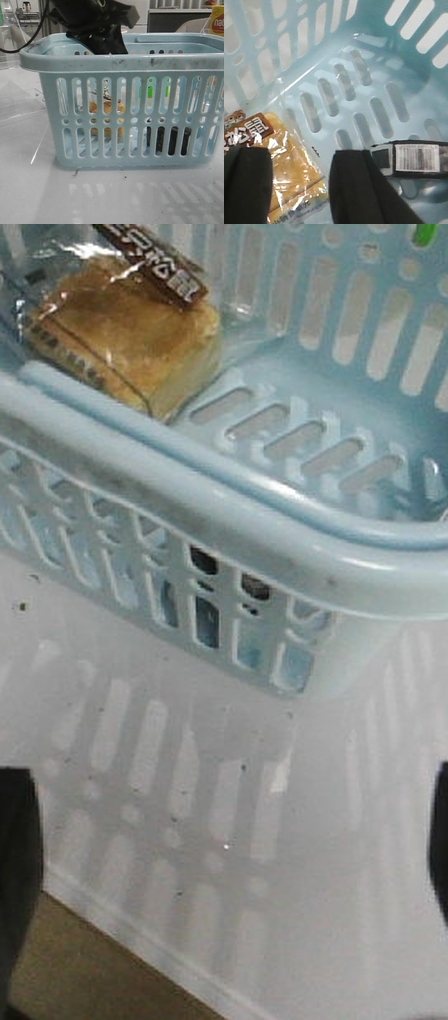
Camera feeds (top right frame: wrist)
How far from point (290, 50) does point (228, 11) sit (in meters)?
0.091

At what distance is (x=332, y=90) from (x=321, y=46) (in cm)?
4.2

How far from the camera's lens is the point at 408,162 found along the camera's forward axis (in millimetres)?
232

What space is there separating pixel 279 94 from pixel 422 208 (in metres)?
0.154

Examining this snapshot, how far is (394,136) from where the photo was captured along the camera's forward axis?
0.293 m

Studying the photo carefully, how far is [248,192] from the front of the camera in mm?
87

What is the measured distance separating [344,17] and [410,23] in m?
0.056

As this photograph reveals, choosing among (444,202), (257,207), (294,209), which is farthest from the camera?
(444,202)

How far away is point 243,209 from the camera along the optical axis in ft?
0.264

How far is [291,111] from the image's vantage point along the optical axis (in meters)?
0.288

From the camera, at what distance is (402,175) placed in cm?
23.2

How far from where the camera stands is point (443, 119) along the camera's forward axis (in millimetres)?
303

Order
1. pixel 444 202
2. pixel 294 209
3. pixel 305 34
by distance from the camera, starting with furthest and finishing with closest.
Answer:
pixel 444 202 → pixel 305 34 → pixel 294 209

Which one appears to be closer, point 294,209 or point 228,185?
point 228,185

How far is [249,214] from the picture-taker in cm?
7.9

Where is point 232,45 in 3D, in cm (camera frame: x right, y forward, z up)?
(-6.2, 18.8, 4.0)

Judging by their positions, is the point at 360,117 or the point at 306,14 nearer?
the point at 306,14

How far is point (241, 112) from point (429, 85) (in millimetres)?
176

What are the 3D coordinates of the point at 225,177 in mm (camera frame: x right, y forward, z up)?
(-31, 89, -18)

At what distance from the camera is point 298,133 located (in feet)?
0.931

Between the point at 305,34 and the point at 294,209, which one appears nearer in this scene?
the point at 294,209

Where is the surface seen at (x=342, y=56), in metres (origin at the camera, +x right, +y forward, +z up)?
(0.006, 0.311, 0.054)

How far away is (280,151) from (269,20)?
91 mm
